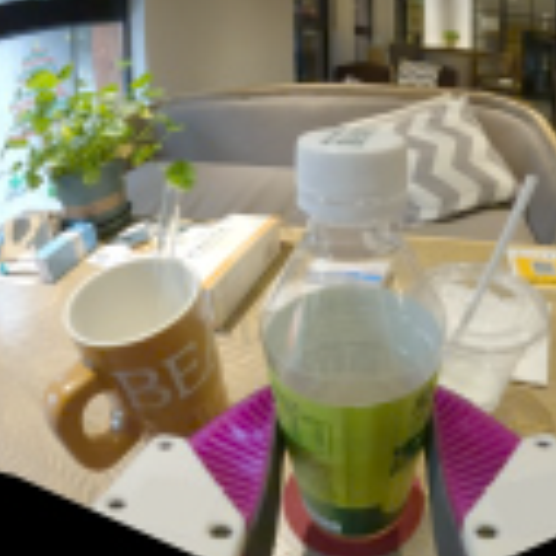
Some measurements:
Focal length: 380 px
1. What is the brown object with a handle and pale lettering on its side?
A mug
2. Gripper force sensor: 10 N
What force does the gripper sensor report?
The gripper force sensor reports 10 N.
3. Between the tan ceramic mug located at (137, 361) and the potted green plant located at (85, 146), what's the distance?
46.8 cm
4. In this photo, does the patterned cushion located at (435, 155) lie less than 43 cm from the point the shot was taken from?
no
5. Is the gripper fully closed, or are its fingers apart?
Its fingers are apart, with an object between them.
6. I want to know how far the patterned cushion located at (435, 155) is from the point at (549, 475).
109.7 cm
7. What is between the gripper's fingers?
A clear bottle with a green label
